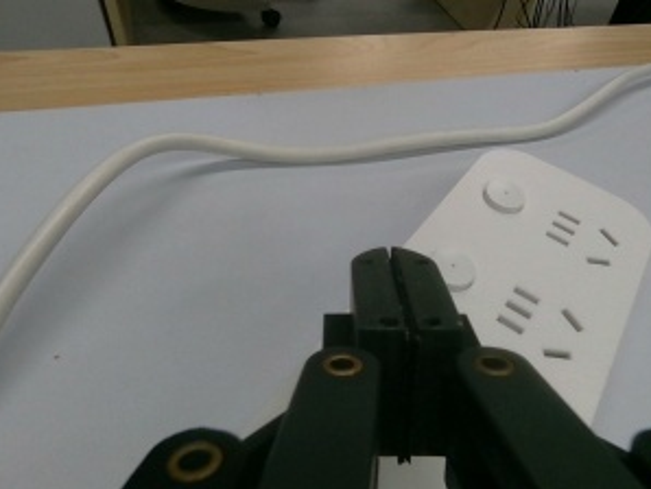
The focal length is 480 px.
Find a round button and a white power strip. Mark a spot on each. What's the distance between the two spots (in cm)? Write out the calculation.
Round button: at (503, 193), depth ≈ 16.6 cm
White power strip: at (538, 245), depth ≈ 15.5 cm
Offset across the image ≈ 2.0 cm
Depth offset = 16.6 - 15.5 = 1.1 cm
Total distance = sqrt(offset across the image^2 + depth offset^2) = sqrt(2.0^2 + 1.1^2) = 2.3 cm
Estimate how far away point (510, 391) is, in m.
0.065
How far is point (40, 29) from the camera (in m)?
1.094
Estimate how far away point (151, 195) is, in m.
0.192
